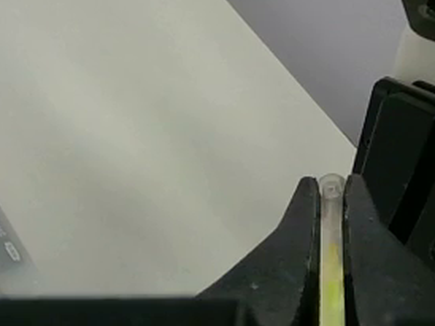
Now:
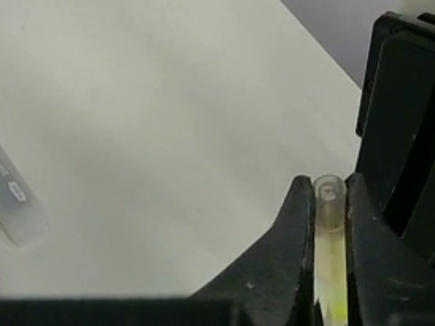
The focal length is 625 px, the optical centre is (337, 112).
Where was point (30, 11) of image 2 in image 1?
[38, 78]
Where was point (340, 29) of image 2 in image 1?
[341, 94]
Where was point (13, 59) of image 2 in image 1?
[18, 124]
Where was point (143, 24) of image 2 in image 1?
[145, 88]
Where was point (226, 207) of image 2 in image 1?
[214, 266]
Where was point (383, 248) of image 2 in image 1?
on the gripper
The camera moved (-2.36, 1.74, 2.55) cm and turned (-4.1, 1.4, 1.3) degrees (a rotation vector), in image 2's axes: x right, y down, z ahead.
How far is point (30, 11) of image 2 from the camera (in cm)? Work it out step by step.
In image 1: (38, 78)
Lens distortion: small
With the camera's turn undone = (38, 78) rotated by (4.1, -1.4, -1.3) degrees = (16, 39)
Parallax in y = 39 − 11 = 28 px
Pixels from centre = 39 − 112 = -73 px
Depth = (focal length × move down − pixels from centre × move ahead) / parallax = (625 × 1.74 − (-73) × 2.55) / 28 = (1087.5 − (-186.15)) / 28 = 1273.65 / 28 = 45.5 cm
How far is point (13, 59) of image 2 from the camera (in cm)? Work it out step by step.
In image 1: (18, 124)
Lens distortion: small
With the camera's turn undone = (18, 124) rotated by (4.1, -1.4, -1.3) degrees = (-2, 87)
Parallax in y = 87 − 59 = 28 px
Pixels from centre = 87 − 112 = -25 px
Depth = (focal length × move down − pixels from centre × move ahead) / parallax = (625 × 1.74 − (-25) × 2.55) / 28 = (1087.5 − (-63.75)) / 28 = 1151.25 / 28 = 41.1 cm
